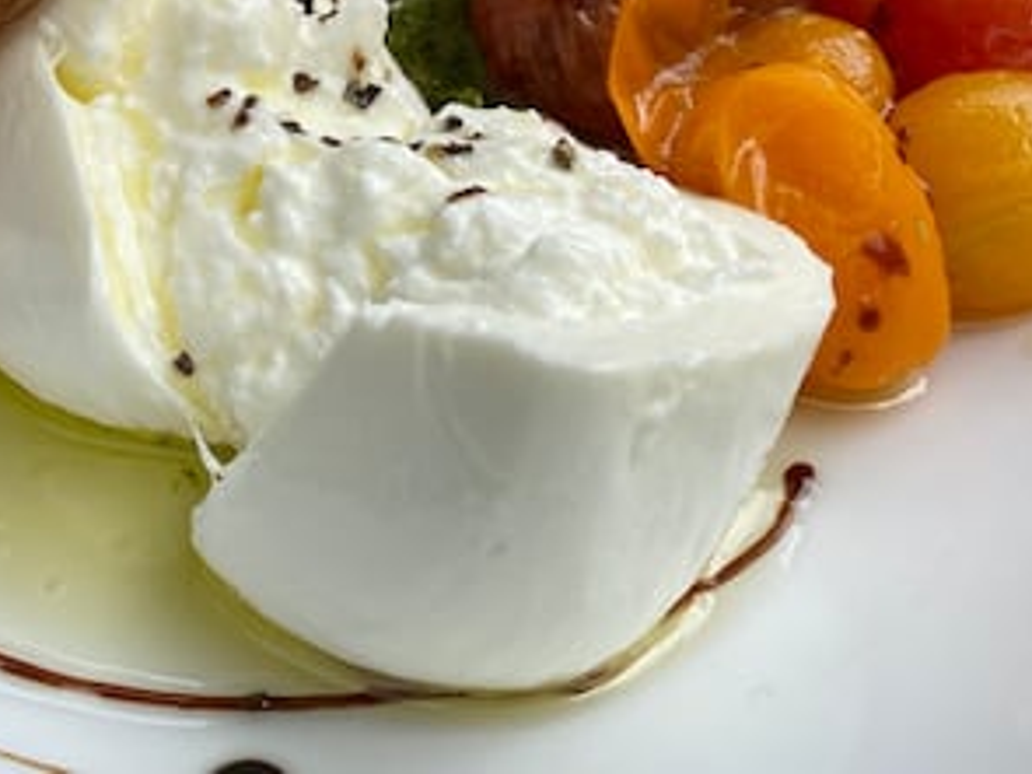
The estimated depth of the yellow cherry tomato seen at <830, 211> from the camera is 27.4 cm.
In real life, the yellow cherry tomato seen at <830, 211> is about 3.4 cm long.
